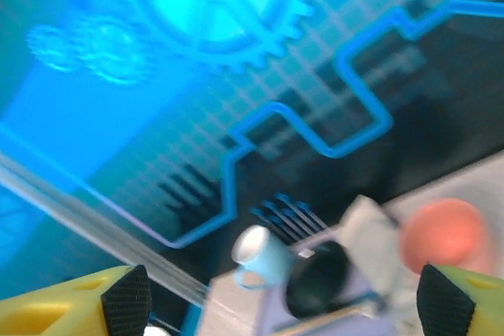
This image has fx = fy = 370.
Operator: In camera-relative terms, what left/right, up/down and forward/back movement carries the small black pan at pixel (318, 276) to the position of the lavender tray at pixel (356, 331)? In cm, please. Use signs: + is right and up and forward.
Robot: 4, -4, -12
Operator: If the fingers spread to 7 centimetres, is the small black pan at pixel (318, 276) narrow enough for them? Write 1 for yes and 0 for no.
Robot: 0
